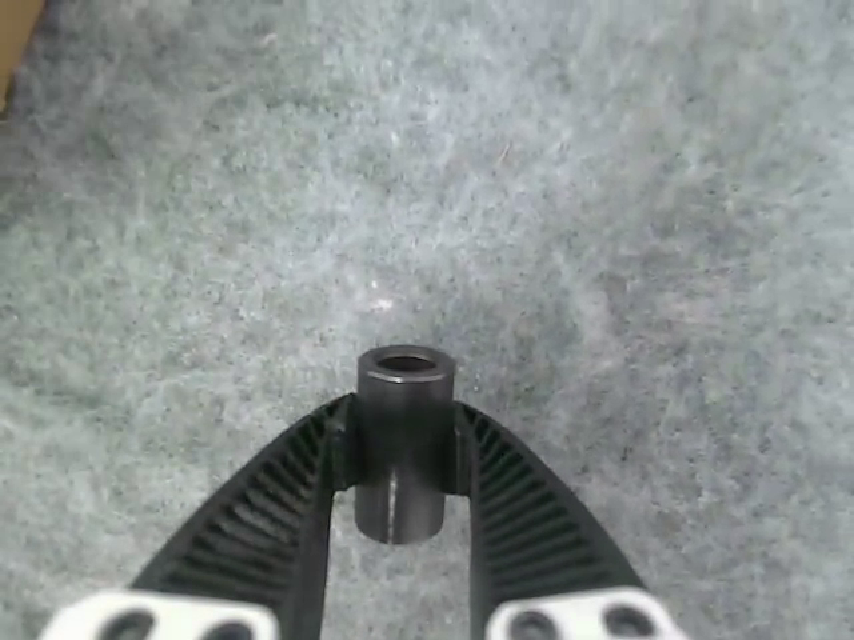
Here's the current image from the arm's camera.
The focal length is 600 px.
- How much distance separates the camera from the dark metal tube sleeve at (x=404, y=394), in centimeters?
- 11.4 cm
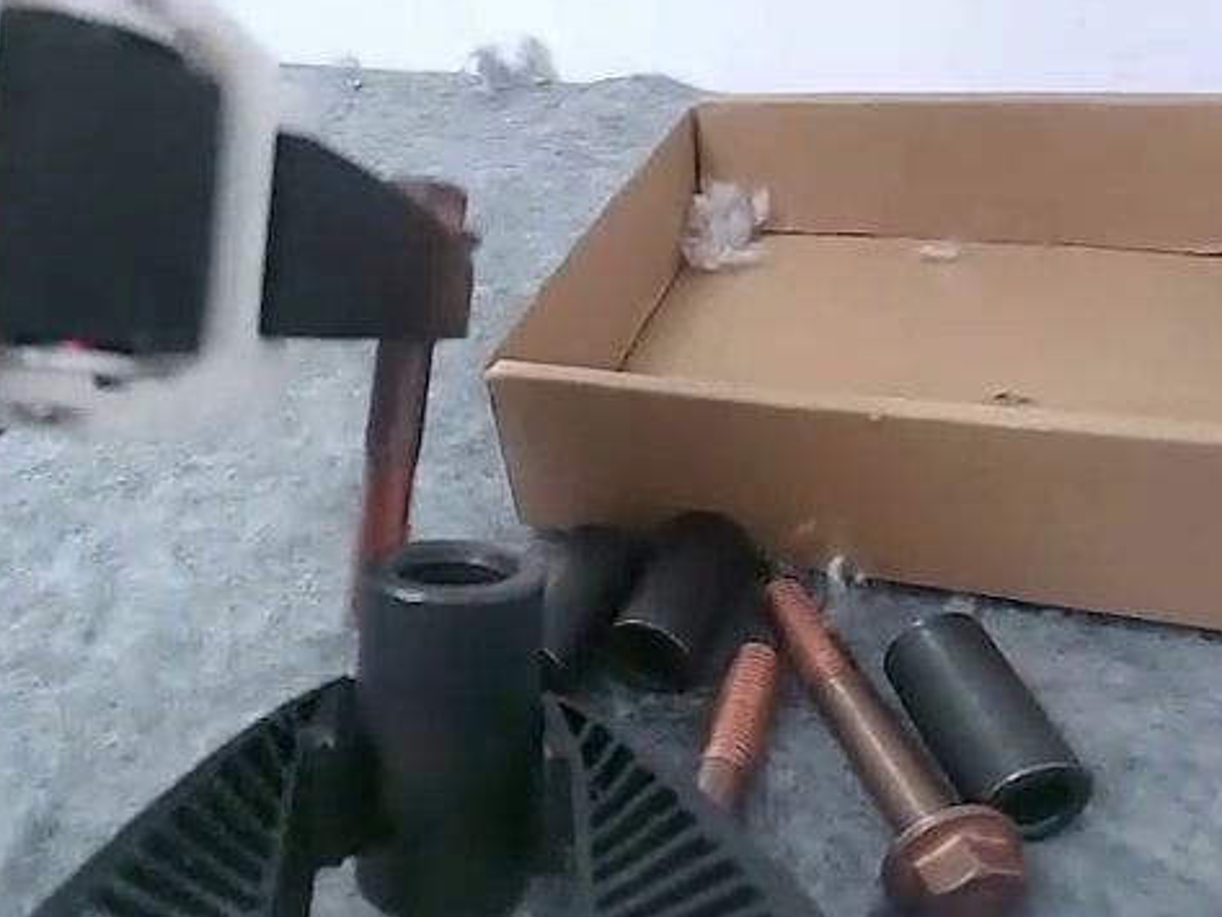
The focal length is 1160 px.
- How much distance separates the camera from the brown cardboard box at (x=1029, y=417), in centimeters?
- 19.0 cm
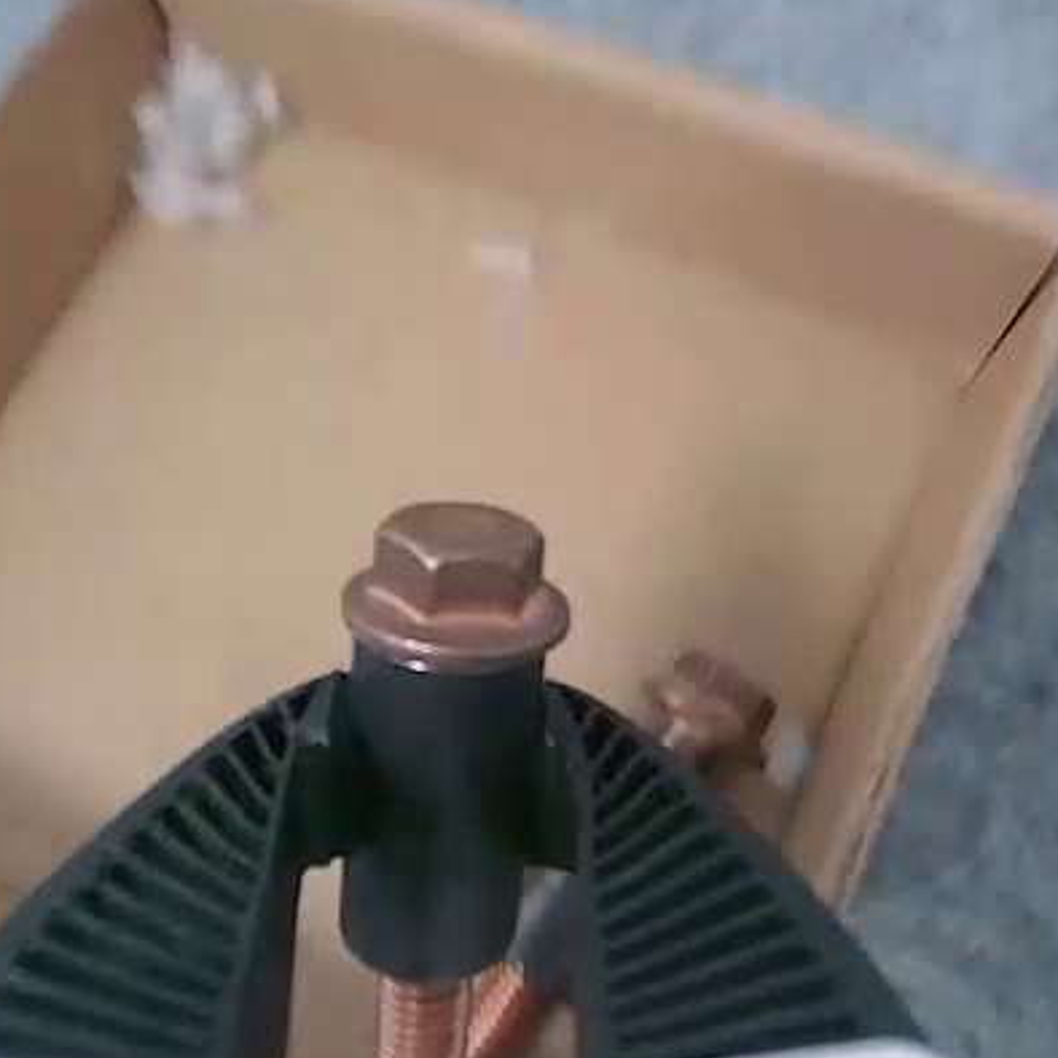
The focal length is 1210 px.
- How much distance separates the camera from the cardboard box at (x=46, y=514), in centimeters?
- 21.0 cm
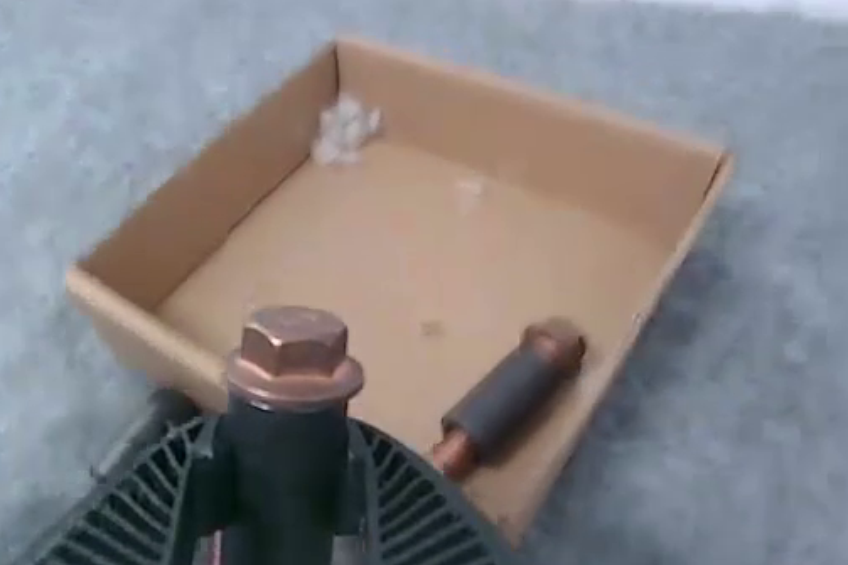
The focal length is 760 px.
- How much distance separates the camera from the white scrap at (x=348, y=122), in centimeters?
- 31.9 cm
